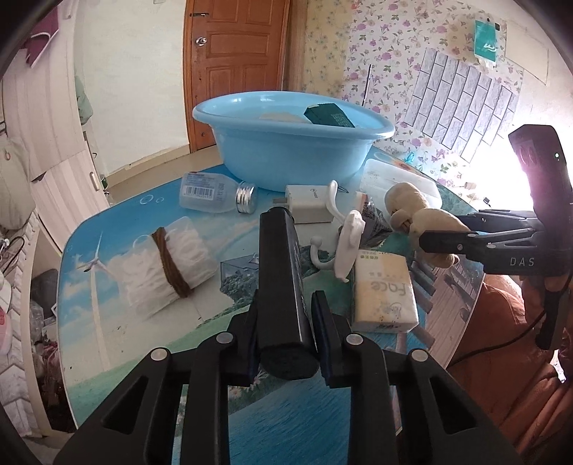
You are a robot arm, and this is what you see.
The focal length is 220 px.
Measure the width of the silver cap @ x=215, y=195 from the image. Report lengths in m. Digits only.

0.040

